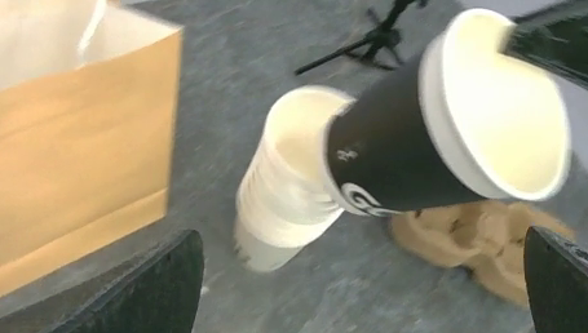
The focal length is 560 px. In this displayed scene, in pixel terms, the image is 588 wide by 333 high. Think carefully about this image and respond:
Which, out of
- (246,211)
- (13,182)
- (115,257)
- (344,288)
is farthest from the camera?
(344,288)

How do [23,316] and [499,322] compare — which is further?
[499,322]

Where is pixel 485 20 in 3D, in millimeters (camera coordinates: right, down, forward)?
(88, -67, 247)

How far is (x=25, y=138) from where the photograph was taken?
1.202 feet

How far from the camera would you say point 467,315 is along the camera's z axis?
631 mm

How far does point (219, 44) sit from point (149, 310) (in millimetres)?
646

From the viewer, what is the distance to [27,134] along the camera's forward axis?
36.5cm

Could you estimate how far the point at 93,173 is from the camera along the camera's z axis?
0.448m

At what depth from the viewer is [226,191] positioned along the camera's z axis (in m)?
0.633

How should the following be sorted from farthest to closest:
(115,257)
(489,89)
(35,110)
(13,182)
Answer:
(115,257)
(13,182)
(35,110)
(489,89)

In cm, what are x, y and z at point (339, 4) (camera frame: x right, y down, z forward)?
(6.9, -24.0, 82.9)

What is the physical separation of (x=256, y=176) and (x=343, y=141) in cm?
17.7

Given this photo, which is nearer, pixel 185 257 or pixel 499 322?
pixel 185 257

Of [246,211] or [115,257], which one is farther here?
[115,257]

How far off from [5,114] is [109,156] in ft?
0.363

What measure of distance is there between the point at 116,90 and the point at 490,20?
0.814 ft

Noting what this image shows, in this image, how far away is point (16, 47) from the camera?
34.1cm

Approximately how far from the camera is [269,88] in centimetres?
71.8

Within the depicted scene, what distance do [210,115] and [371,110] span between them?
1.424ft

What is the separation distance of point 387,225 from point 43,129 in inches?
16.05

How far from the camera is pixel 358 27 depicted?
2.683 ft

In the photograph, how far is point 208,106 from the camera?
68.2cm

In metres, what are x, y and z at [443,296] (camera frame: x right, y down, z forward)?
(0.176, 0.152, 0.636)
